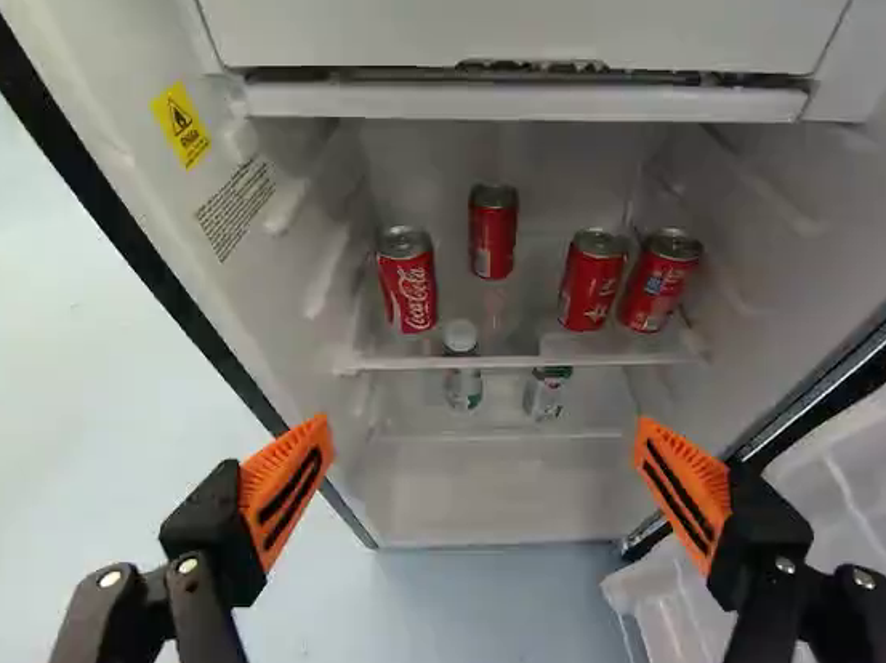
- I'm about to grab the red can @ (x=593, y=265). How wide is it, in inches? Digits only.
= 2.1
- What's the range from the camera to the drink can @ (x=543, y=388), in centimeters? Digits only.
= 49.2
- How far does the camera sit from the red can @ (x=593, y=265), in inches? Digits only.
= 14.2
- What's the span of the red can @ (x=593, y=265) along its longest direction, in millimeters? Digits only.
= 105
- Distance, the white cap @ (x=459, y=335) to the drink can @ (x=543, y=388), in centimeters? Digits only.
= 12.8
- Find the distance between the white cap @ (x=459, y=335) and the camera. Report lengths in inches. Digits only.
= 18.6
